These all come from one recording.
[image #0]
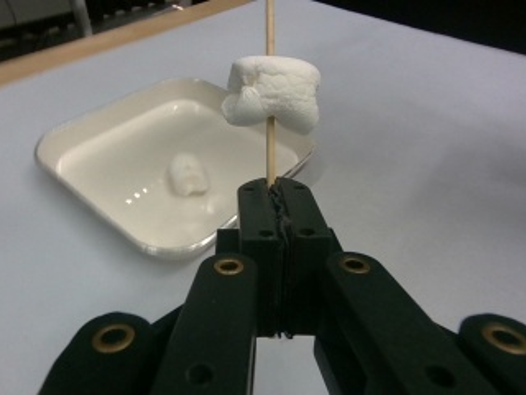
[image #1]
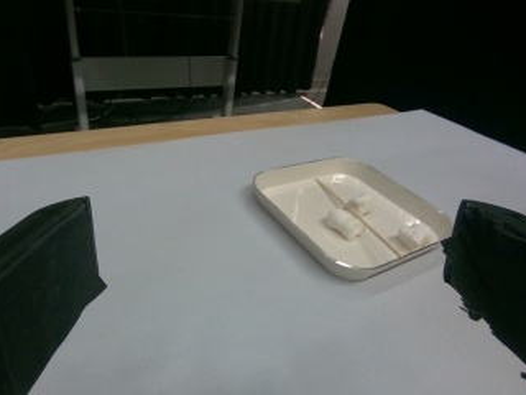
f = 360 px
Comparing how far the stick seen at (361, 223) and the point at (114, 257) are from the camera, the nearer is the point at (114, 257).
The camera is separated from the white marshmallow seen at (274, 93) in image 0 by 136 millimeters.
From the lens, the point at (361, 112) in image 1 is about 656 millimeters away.
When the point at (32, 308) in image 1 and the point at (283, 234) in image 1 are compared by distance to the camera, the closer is the point at (32, 308) in image 1.
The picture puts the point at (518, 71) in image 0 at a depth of 417 millimeters.
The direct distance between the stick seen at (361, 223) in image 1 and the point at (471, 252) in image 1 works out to 246 millimeters.
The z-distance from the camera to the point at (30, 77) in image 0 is 324 millimeters.
